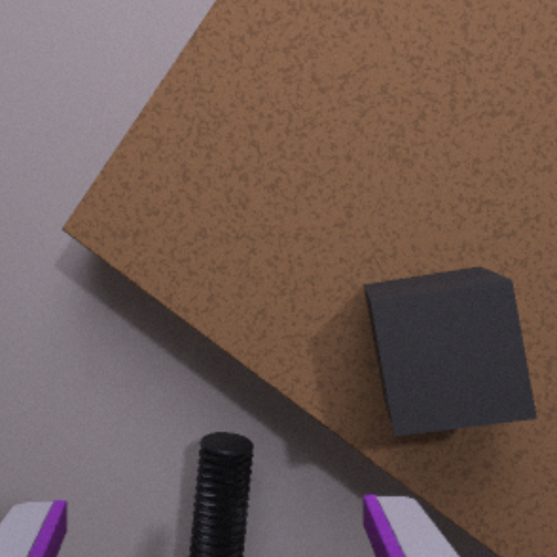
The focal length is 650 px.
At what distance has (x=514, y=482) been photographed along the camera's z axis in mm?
219

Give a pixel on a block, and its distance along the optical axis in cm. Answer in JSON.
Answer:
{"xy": [449, 351], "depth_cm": 17.9}

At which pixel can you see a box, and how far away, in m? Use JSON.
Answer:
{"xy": [455, 148], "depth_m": 0.208}

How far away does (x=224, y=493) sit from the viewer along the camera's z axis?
0.768ft

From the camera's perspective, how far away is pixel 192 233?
21.8 cm

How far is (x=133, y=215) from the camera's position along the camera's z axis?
219mm
